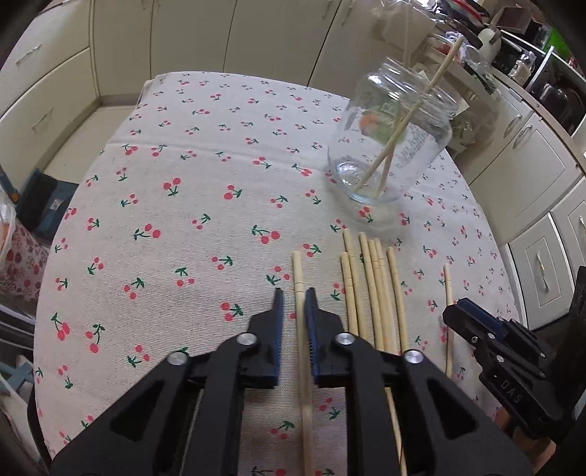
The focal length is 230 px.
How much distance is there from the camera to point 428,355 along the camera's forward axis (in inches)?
5.28

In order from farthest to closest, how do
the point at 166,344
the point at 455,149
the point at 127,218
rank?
the point at 455,149 → the point at 127,218 → the point at 166,344

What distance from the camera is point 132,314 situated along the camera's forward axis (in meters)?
0.10

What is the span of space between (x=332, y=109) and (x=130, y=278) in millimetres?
309

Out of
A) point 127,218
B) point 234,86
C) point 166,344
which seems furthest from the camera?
point 234,86

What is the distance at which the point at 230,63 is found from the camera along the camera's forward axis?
2.339ft

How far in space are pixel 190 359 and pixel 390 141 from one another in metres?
0.17

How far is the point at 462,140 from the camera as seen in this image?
2.119 feet

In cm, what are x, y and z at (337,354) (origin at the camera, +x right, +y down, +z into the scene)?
(1.6, 4.1, 7.2)

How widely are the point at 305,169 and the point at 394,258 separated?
109mm

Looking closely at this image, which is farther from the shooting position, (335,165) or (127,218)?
(335,165)

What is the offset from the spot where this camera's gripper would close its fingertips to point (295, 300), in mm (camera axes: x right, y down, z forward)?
(2, 3, 3)

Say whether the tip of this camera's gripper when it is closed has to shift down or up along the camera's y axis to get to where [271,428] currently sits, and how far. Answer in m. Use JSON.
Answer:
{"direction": "down", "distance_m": 0.068}

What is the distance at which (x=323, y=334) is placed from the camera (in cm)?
8.2

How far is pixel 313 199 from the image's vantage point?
0.18m

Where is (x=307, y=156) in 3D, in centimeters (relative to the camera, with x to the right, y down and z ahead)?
(1.6, -7.9, 20.8)

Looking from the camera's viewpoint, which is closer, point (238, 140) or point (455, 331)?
point (455, 331)

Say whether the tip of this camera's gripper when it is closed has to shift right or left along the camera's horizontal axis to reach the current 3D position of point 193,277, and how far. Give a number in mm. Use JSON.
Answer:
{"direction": "left", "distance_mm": 57}

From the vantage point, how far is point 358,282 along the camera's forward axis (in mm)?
149

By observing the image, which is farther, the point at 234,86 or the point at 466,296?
the point at 234,86

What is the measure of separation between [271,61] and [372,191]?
87.9 centimetres

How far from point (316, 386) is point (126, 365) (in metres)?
0.11

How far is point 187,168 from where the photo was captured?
0.526ft

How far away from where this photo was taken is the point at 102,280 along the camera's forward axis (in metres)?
0.10

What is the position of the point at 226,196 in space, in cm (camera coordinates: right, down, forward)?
(-4.7, -3.1, 15.8)

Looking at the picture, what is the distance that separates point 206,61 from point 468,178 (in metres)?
1.26

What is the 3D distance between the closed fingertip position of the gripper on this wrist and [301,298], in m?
0.008
